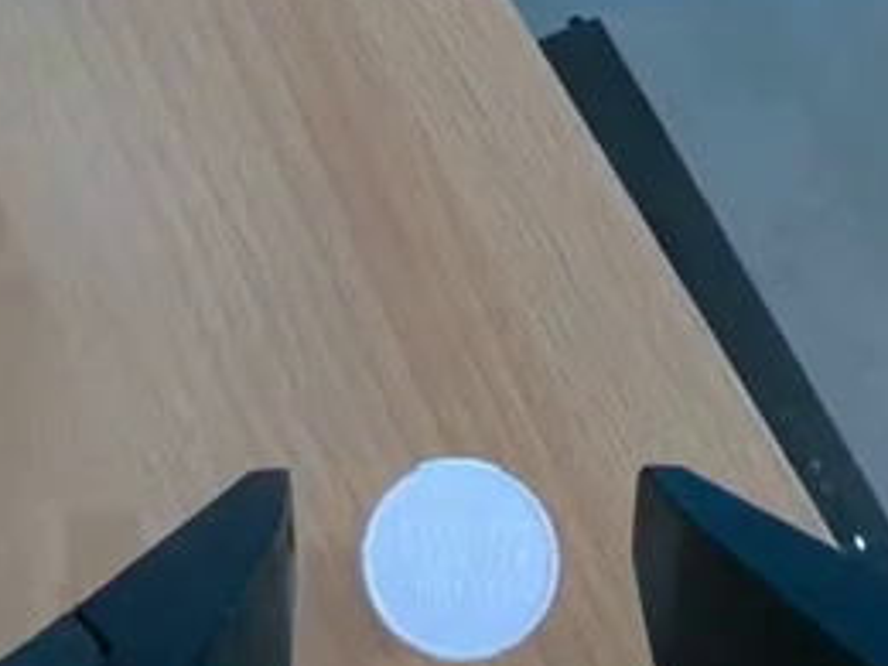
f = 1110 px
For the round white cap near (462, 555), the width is 2.6 centimetres.
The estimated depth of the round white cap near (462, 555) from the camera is 14.5 centimetres.
